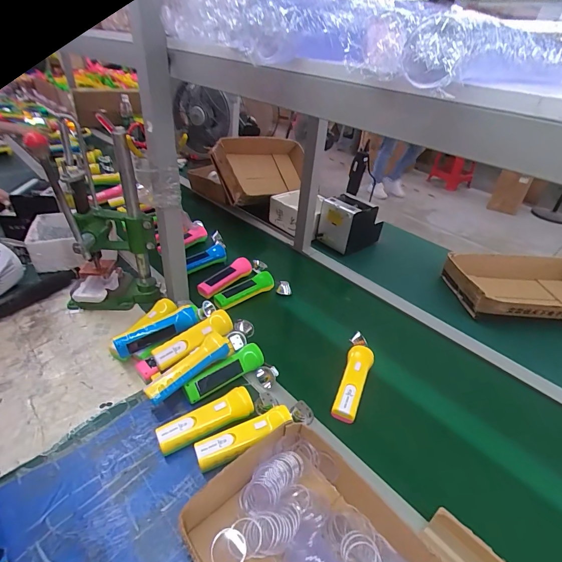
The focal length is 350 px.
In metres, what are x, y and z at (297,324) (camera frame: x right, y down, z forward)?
(0.042, 0.111, 0.888)

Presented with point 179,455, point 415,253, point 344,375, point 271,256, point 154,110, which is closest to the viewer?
point 179,455

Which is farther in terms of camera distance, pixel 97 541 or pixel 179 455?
pixel 179 455

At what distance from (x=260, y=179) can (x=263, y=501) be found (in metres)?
1.10

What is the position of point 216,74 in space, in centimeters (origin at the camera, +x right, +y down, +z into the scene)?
(-9.4, -30.3, 51.0)

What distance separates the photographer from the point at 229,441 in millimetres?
541

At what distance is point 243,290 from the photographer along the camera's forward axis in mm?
879

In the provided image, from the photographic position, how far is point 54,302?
0.83m

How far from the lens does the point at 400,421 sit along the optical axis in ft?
2.37

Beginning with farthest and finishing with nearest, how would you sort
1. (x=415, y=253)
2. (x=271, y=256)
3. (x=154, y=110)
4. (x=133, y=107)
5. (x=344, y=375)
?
(x=133, y=107), (x=271, y=256), (x=415, y=253), (x=154, y=110), (x=344, y=375)

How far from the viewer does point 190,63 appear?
1.836 ft

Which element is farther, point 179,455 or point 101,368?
point 101,368

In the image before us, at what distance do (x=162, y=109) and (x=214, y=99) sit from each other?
1.03 meters

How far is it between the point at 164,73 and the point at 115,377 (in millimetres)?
577

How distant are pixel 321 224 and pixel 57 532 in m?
0.93

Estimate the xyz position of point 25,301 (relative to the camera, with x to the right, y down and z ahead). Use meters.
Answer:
(-0.598, 0.048, 0.816)

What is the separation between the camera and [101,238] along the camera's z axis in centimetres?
76.1

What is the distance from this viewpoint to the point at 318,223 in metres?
1.12

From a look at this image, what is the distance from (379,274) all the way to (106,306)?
775 millimetres

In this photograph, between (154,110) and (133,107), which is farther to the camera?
(133,107)

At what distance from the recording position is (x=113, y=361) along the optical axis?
696mm

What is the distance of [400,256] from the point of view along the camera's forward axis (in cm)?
107.2

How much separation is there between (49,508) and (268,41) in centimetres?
66.6
